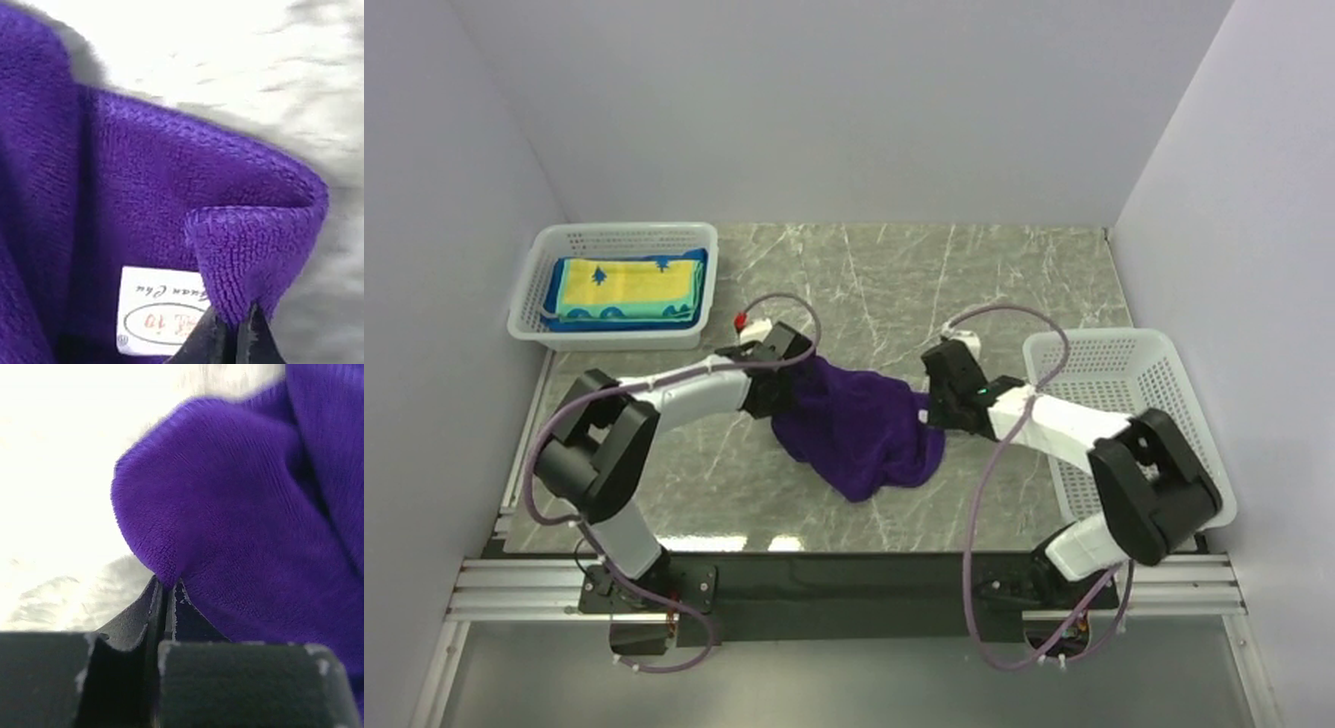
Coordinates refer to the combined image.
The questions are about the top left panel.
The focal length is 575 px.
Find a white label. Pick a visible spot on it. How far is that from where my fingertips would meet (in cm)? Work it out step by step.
Where the fingertips would meet: pixel (235, 321), depth ≈ 14.9 cm
White label: pixel (160, 319), depth ≈ 15.4 cm
Forward = object depth − fingertip depth = 15.4 − 14.9 = 0.5 cm
Right of the fingertips ≈ -2.0 cm
Down from the fingertips ≈ 0.0 cm
Straight-line distance = √(forward² + right² + down²) = √(0.5² + (-2.0)² + 0.0²) = 2.1 cm
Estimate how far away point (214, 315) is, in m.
0.135
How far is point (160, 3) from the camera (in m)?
0.140
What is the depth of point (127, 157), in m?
0.147
